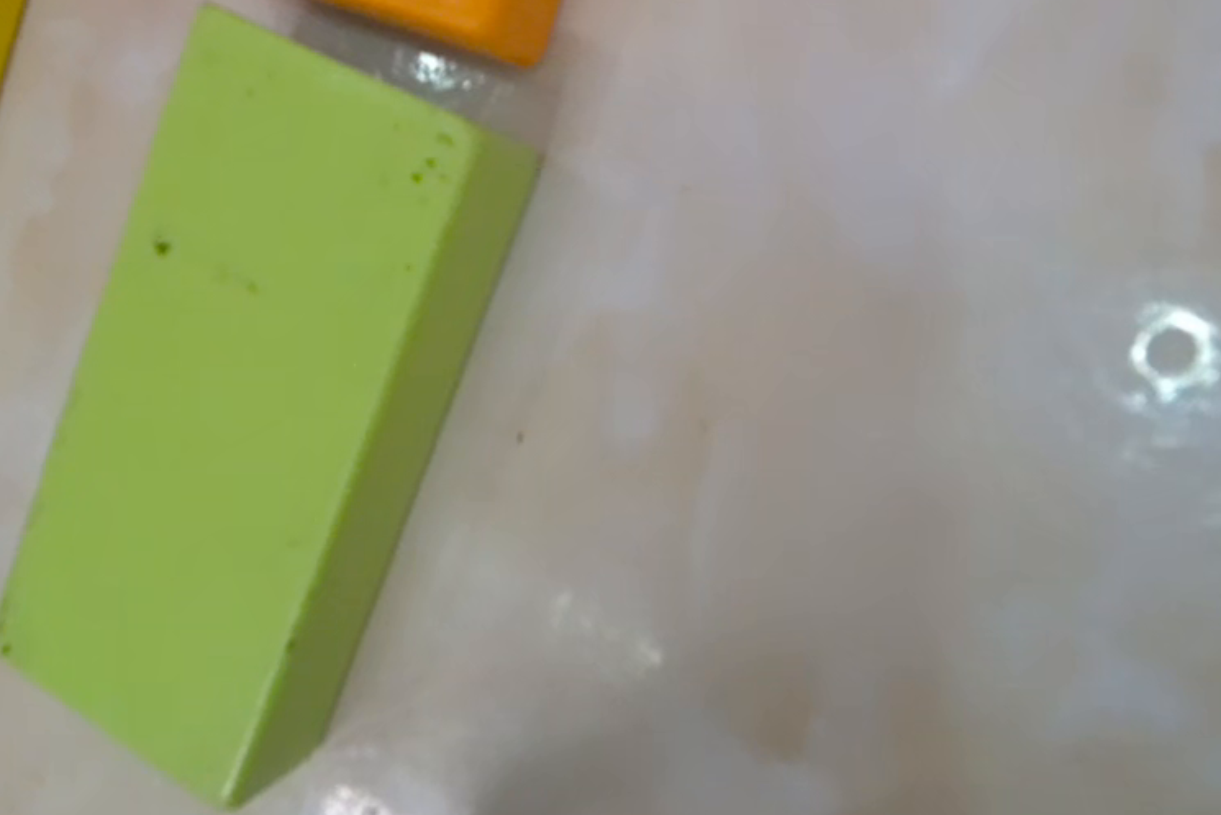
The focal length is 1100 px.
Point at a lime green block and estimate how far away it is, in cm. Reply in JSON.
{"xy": [259, 396], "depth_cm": 9.4}
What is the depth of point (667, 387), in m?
0.098
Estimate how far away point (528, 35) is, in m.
0.096
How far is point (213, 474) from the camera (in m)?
0.095
